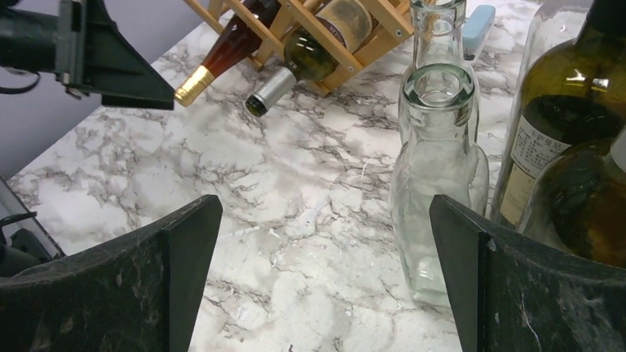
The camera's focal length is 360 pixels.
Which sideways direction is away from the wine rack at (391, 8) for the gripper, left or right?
left

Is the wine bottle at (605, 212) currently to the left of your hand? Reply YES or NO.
NO

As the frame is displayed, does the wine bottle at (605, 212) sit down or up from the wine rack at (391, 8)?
down

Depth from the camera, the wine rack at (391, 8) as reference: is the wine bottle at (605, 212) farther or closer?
closer

